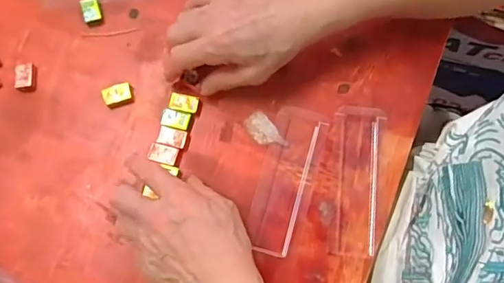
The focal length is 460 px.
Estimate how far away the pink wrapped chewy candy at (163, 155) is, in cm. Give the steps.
Opposite edges: (148, 151), (177, 158)
True size ≈ 2.7 cm
Size in the image = √((177 − 148)² + (158 − 151)²) = 30 px
Depth = focal length × true size / size in the image = 460 × 2.7 / 30 = 41.4 cm
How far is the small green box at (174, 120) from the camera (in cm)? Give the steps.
Opposite edges: (161, 116), (190, 123)
True size ≈ 2.7 cm
Size in the image = √((190 − 161)² + (123 − 116)²) = 30 px
Depth = focal length × true size / size in the image = 460 × 2.7 / 30 = 41.4 cm
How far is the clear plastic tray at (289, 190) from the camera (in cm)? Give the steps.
Opposite edges: (306, 109), (264, 253)
True size ≈ 13.2 cm
Size in the image = √((306 − 264)² + (253 − 109)²) = 150 px
Depth = focal length × true size / size in the image = 460 × 13.2 / 150 = 40.5 cm
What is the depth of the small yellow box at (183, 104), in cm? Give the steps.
Opposite edges: (169, 100), (198, 106)
True size ≈ 2.8 cm
Size in the image = √((198 − 169)² + (106 − 100)²) = 30 px
Depth = focal length × true size / size in the image = 460 × 2.8 / 30 = 42.9 cm
